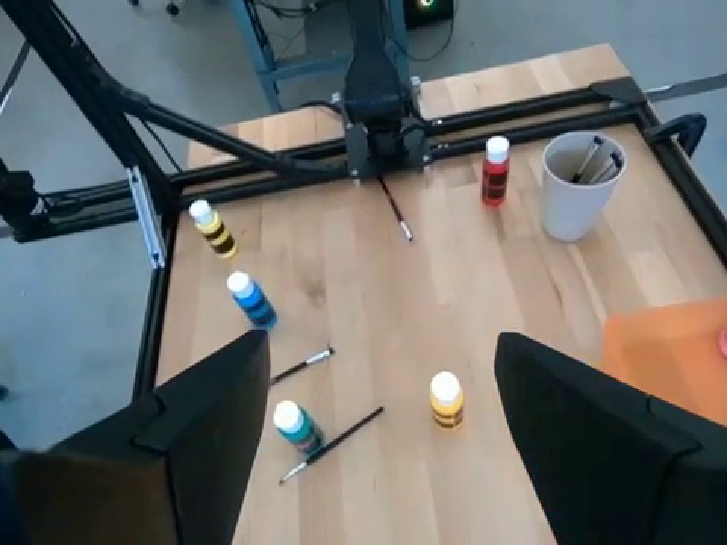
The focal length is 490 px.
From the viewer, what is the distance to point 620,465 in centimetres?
6.8

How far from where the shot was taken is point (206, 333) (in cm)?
65.6

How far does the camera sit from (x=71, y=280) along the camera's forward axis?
1.848 m

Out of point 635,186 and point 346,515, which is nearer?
point 346,515

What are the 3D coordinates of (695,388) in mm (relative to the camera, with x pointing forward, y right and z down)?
(525, 345, 120)

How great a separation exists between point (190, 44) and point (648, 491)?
306.1cm

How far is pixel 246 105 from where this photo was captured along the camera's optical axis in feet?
7.458

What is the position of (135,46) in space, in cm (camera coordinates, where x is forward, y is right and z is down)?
(275.2, -131.7, -130.6)

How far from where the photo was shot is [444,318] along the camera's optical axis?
61.4 cm

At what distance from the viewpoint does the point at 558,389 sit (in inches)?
3.24

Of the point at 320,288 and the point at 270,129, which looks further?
the point at 270,129

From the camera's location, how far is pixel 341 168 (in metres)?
0.758

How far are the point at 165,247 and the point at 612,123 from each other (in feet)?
2.283

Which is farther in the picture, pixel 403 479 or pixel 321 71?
pixel 321 71

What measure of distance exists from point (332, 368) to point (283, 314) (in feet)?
0.350

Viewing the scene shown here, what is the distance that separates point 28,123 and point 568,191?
2.908 meters

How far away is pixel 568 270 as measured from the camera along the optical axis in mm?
623
